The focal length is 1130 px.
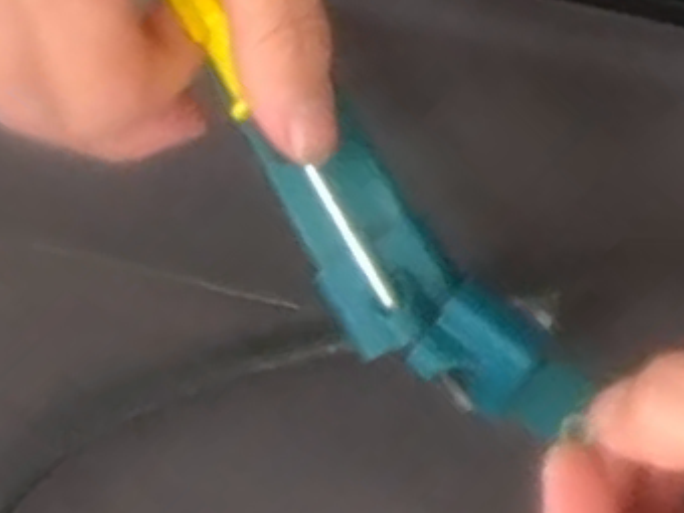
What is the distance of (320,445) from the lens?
35.2 cm

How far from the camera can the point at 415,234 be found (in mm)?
267

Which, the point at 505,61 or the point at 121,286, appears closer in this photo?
the point at 121,286

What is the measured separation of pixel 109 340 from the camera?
0.363 meters

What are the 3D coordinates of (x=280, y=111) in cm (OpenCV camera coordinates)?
(-1.3, -3.1, 24.5)

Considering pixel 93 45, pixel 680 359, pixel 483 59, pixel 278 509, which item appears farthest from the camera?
pixel 483 59

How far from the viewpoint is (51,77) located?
25.1 centimetres

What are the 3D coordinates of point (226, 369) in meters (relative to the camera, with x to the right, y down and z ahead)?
(-0.036, 0.035, 0.354)

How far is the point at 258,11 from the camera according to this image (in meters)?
0.238

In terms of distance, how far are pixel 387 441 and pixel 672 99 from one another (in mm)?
162

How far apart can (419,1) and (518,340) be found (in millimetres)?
188

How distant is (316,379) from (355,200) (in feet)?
0.329

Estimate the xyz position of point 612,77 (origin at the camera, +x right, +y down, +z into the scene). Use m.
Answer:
(0.098, -0.065, 0.403)

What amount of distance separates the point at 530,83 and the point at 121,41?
0.643ft

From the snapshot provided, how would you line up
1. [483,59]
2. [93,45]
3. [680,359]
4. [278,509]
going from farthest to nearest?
[483,59], [278,509], [93,45], [680,359]

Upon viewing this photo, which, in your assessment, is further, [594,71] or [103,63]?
[594,71]

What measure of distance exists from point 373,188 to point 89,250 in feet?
0.441

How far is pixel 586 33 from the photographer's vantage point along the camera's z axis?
409 millimetres

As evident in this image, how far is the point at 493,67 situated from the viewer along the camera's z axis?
1.317 feet

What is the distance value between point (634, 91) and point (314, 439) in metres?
0.170

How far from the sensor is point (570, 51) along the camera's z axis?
40.7cm

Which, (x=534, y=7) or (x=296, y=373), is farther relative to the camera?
(x=534, y=7)

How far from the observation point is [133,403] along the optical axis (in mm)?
354
